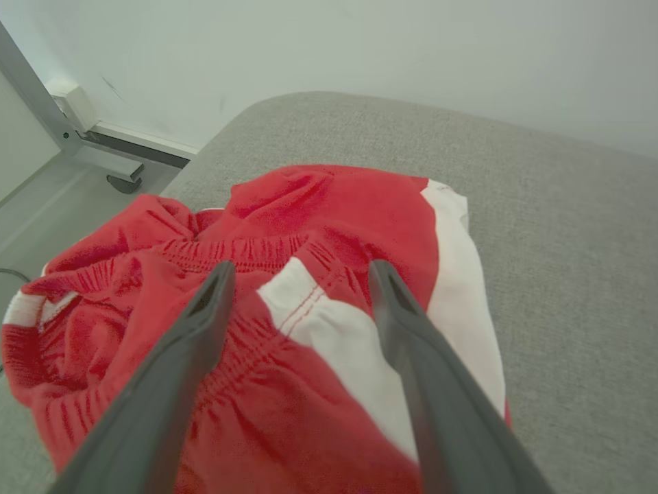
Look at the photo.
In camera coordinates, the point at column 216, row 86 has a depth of 18.9 in.
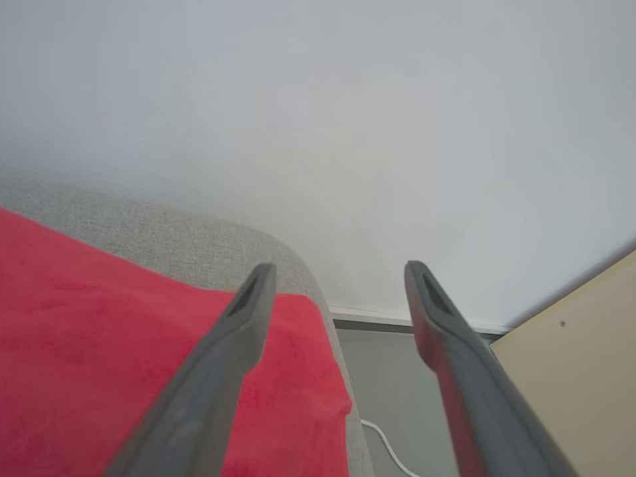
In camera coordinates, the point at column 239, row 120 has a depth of 13.3 in.
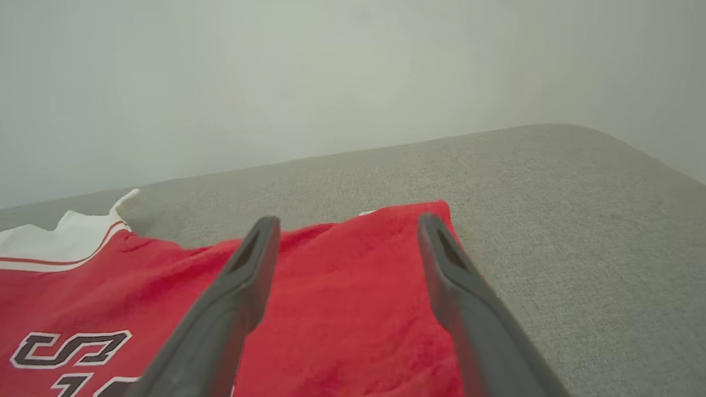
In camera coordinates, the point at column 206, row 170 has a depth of 25.2 in.
